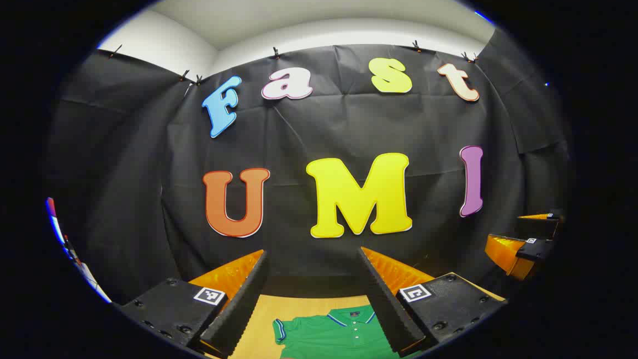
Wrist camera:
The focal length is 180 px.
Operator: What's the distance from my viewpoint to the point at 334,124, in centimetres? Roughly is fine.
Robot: about 60 centimetres
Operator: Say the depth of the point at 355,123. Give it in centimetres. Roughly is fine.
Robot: about 59 centimetres
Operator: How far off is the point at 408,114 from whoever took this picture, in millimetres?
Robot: about 579 millimetres
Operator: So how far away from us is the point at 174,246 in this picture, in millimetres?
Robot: about 533 millimetres
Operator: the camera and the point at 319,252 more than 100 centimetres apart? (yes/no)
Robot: no
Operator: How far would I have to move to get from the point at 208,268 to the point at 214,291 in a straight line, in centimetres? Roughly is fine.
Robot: about 72 centimetres
